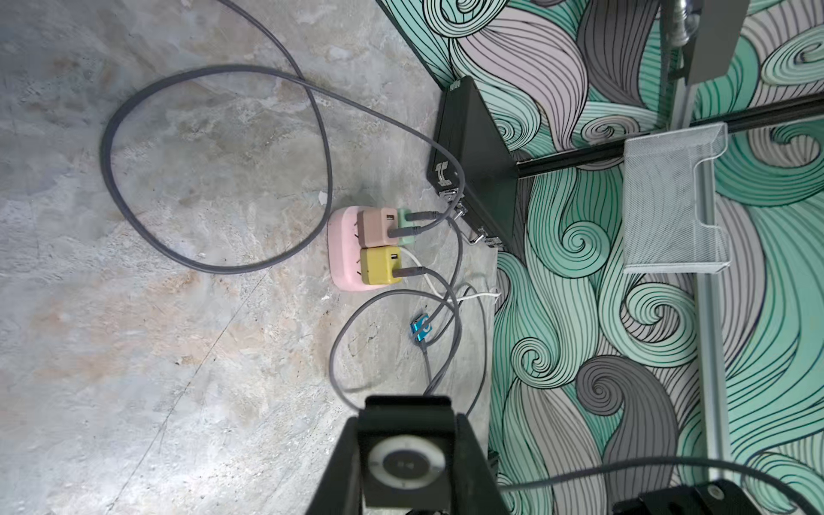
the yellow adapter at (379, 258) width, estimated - 4.9 cm
